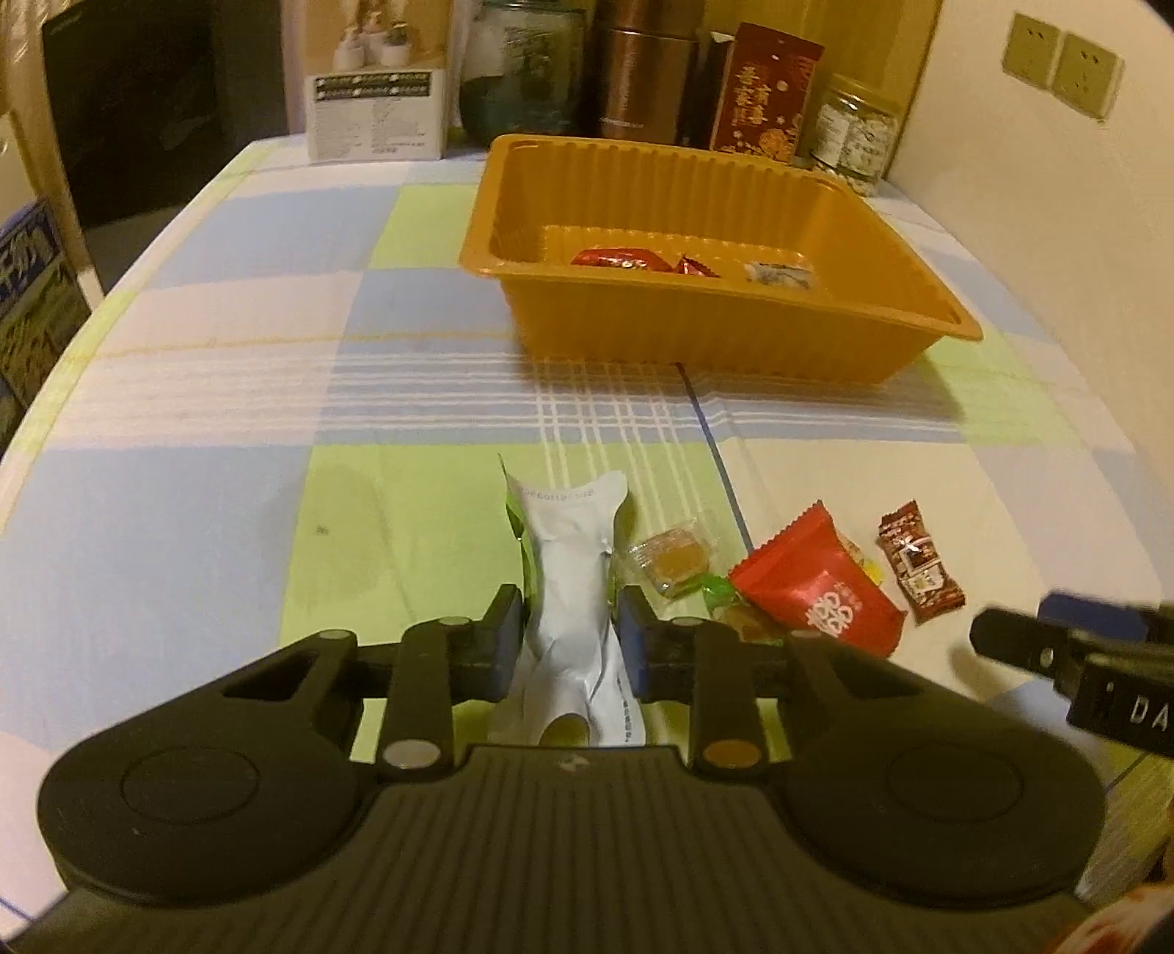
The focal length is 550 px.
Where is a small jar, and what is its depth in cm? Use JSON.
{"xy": [855, 144], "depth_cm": 49.6}
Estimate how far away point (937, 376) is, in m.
0.310
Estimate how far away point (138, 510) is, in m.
0.181
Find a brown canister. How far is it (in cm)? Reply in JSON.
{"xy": [643, 89], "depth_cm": 44.3}
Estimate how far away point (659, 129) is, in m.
0.480
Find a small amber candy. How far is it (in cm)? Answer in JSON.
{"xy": [672, 562], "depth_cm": 19.2}
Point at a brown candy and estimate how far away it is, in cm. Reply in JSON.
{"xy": [918, 562], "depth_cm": 19.5}
